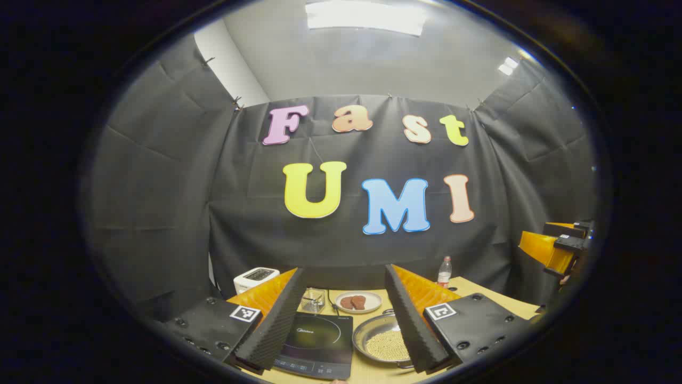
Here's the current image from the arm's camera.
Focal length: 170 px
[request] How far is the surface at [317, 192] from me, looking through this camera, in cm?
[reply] I'd say 91.4 centimetres.
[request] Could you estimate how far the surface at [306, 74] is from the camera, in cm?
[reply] Somewhere near 192.6 centimetres.
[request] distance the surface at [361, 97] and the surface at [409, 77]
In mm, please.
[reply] I'd say 1585 millimetres.
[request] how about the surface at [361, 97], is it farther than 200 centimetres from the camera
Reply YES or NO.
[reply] NO
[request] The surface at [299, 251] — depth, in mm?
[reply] About 845 millimetres.
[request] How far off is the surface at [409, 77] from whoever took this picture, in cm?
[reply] The camera is 177.0 centimetres from the surface at [409, 77].
